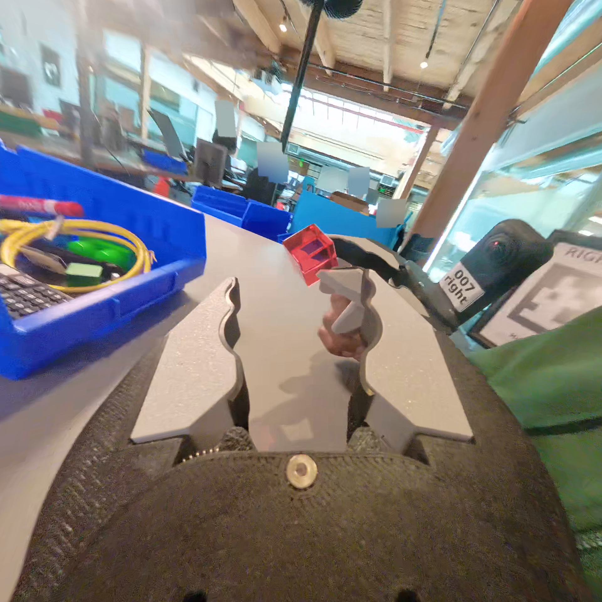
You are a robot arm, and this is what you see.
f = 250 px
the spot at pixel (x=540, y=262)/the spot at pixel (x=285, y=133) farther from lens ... The spot at pixel (x=285, y=133).
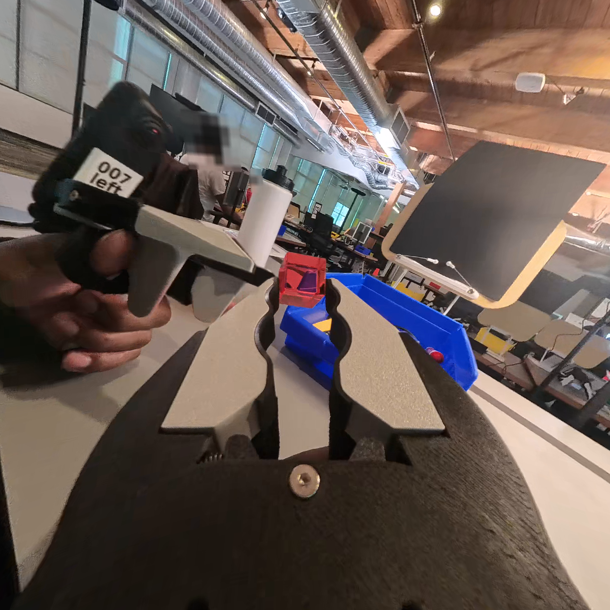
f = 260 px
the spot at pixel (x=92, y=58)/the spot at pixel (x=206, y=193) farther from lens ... The spot at pixel (x=92, y=58).
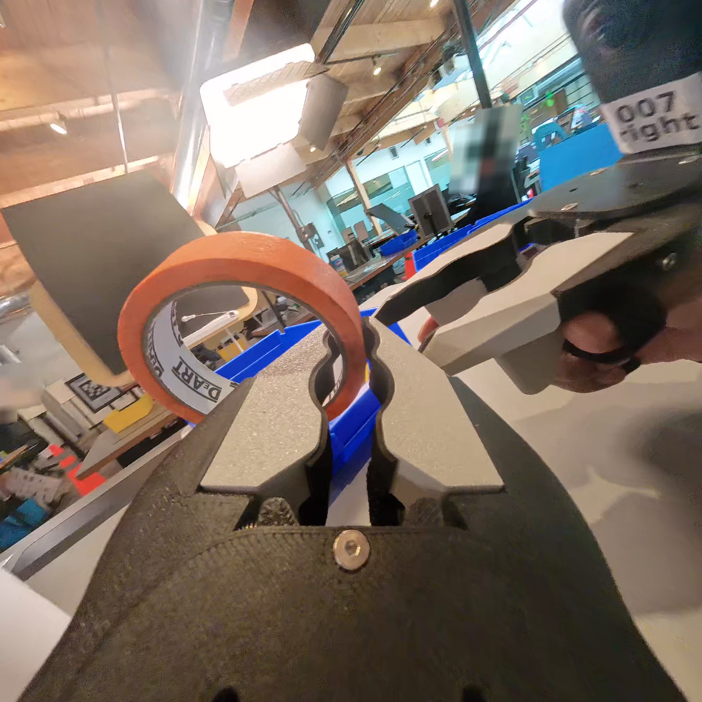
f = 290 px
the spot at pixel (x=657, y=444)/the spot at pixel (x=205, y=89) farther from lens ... The spot at pixel (x=205, y=89).
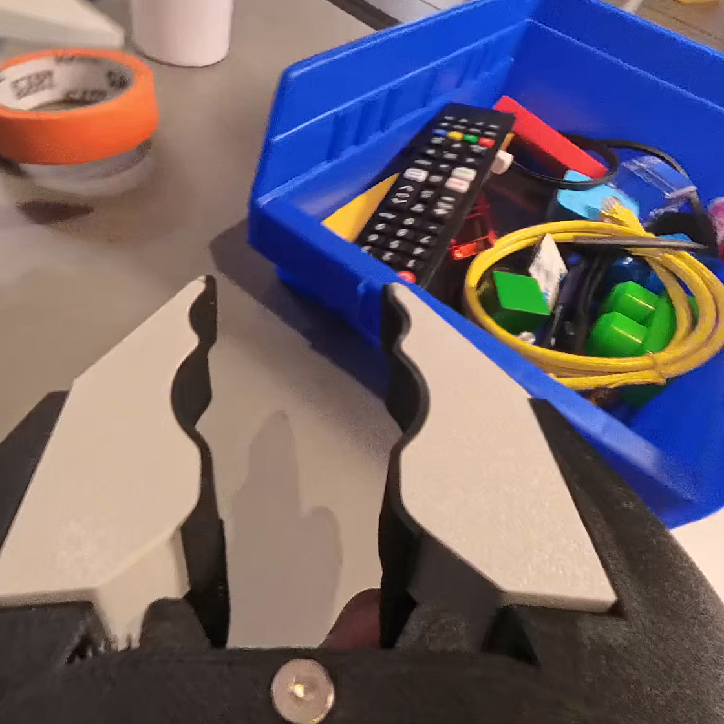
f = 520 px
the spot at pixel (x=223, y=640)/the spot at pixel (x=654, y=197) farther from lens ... The spot at pixel (x=654, y=197).
